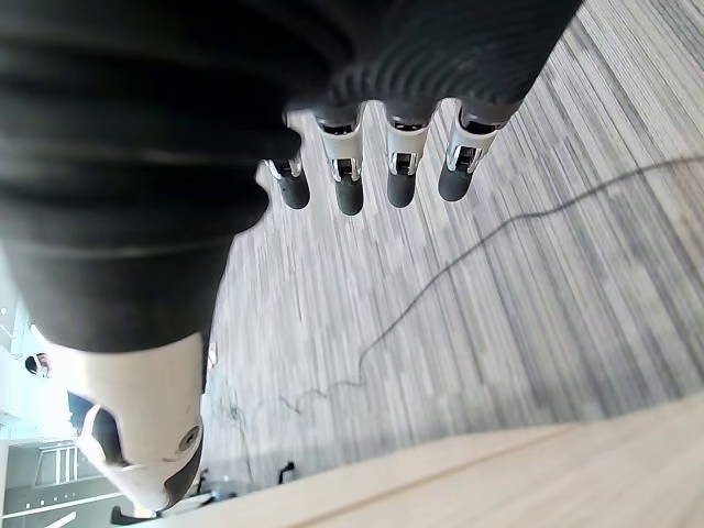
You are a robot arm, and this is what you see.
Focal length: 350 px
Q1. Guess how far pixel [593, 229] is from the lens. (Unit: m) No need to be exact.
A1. 0.67m

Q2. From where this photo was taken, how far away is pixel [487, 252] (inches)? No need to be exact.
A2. 34in

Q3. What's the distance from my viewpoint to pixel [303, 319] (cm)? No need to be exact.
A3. 173cm

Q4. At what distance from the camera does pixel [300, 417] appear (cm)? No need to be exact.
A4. 167cm

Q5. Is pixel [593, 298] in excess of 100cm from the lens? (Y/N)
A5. N

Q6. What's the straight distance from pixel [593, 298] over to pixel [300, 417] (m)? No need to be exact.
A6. 1.36m

